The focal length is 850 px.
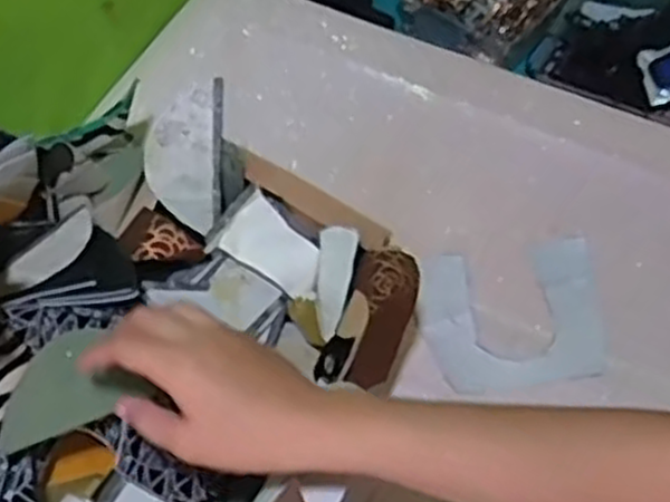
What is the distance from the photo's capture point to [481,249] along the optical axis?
2.247 ft

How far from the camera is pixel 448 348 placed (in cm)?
64.1

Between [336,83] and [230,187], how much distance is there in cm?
20.5

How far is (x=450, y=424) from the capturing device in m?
0.419

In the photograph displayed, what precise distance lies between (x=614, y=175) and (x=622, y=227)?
4.8 cm

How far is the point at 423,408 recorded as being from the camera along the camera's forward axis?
16.91 inches

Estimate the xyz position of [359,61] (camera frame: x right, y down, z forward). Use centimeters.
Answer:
(2.2, -17.2, 78.0)

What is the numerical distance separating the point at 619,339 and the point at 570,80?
1.099 feet

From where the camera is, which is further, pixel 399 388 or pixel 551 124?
pixel 551 124

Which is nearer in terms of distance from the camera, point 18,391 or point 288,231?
point 18,391

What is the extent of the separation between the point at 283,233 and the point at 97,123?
6.44 inches

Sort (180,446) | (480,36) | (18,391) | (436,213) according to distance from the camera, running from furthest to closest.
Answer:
(480,36) > (436,213) > (18,391) > (180,446)

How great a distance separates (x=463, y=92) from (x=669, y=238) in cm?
21.6

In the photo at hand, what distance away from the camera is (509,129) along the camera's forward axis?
0.738 metres

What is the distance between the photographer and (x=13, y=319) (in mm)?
513

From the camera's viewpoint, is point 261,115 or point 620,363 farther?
point 261,115

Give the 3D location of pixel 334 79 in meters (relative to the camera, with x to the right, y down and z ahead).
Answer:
(0.000, -0.155, 0.772)

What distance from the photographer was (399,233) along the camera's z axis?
69.6 centimetres

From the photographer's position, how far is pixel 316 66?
2.567 feet

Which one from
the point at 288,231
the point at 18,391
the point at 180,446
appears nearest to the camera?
the point at 180,446

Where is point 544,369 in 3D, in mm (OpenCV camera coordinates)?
(158, 90, 632)

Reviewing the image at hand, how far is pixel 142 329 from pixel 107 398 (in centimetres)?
7.6

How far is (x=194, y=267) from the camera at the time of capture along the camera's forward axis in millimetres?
583
